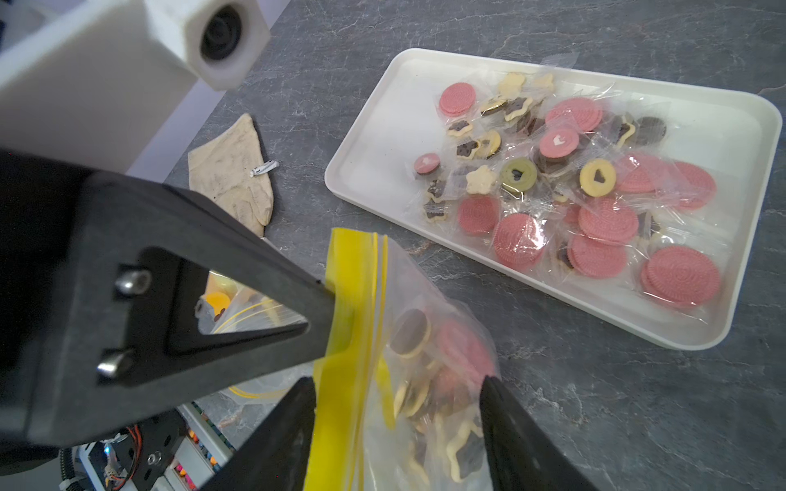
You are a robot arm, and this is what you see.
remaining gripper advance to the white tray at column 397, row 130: 0.327m
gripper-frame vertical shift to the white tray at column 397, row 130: up 0.044m
